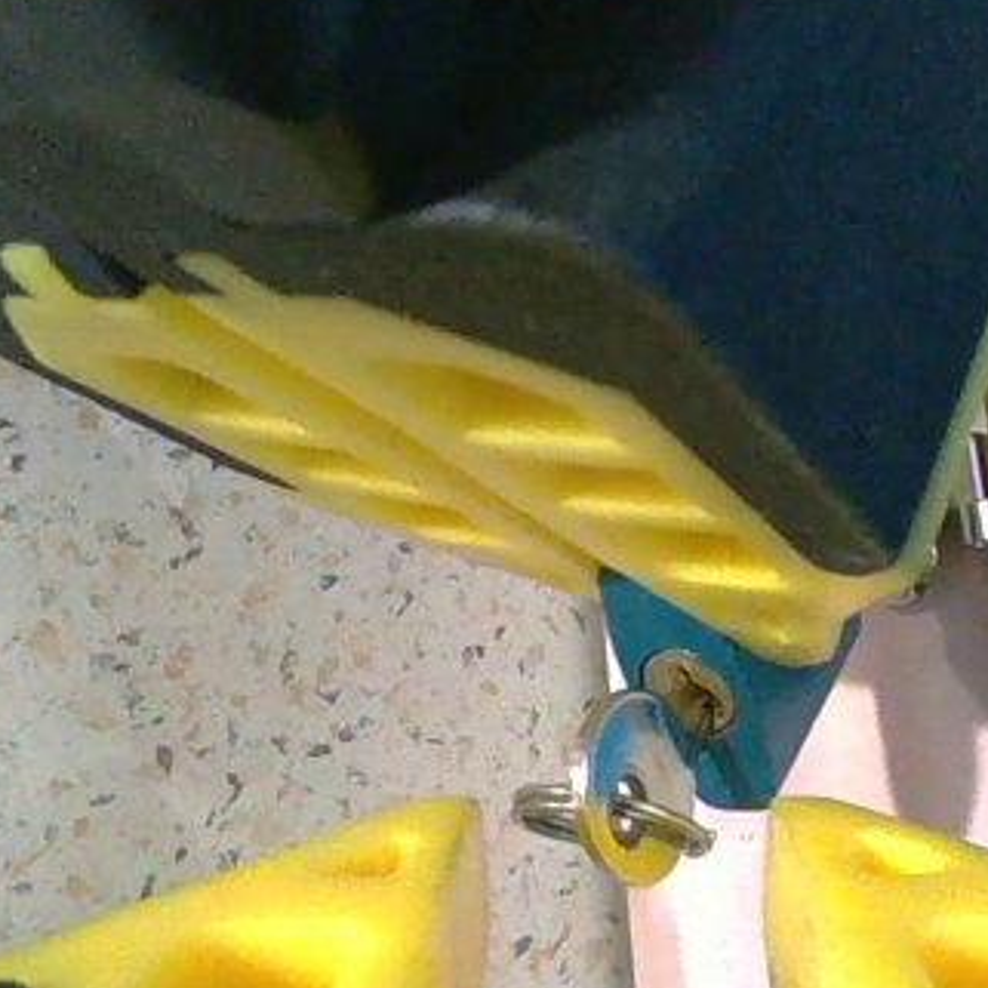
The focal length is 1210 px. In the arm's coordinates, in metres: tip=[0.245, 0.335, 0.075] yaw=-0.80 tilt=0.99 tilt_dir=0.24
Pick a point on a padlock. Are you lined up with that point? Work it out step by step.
Padlock: pixel (774, 718)
Spot straight below the gripper: (625, 856)
Gap right in the image ~ 0.013 m
Gap up in the image ~ 0.010 m
Image right, in the arm's axes = (cos(yaw), sin(yaw)) = (cos(-0.80), sin(-0.80)) = (0.697, -0.717)
Image up, in the arm's axes = (-sin(yaw), cos(yaw)) = (0.717, 0.697)
Move = gap right * image right + gap up * image up = 0.013 * (0.697, -0.717) + 0.010 * (0.717, 0.697) = (0.016, -0.002) m
Goal = tip + move = (0.245, 0.335) + (0.016, -0.002) = (0.261, 0.333) m
Distance to move = sqrt(0.016**2 + (-0.002)**2) = 0.016 m
Lined up (within 0.02 m)? 0.016 < 0.02, so yes
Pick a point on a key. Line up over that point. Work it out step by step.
Key: pixel (626, 789)
Spot straight below the gripper: (625, 856)
Gap right in the image ~ -0.001 m
Gap up in the image ~ 0.005 m
Image right, in the arm's axes = (cos(yaw), sin(yaw)) = (cos(-0.80), sin(-0.80)) = (0.697, -0.717)
Image up, in the arm's axes = (-sin(yaw), cos(yaw)) = (0.717, 0.697)
Move = gap right * image right + gap up * image up = -0.001 * (0.697, -0.717) + 0.005 * (0.717, 0.697) = (0.003, 0.004) m
Goal = tip + move = (0.245, 0.335) + (0.003, 0.004) = (0.248, 0.339) m
Distance to move = sqrt(0.003**2 + 0.004**2) = 0.005 m
Lined up before the move (within 0.02 m)? 0.005 < 0.02, so yes
